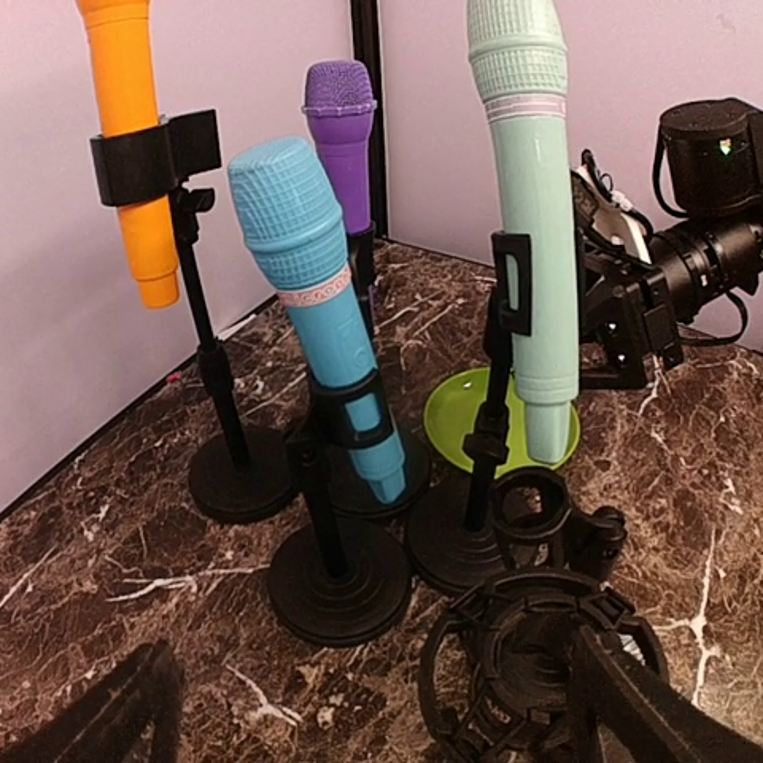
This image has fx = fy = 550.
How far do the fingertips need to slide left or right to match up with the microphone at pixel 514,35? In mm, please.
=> right: 60 mm
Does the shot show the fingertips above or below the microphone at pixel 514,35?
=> below
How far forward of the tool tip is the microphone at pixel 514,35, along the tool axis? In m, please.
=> about 0.170 m
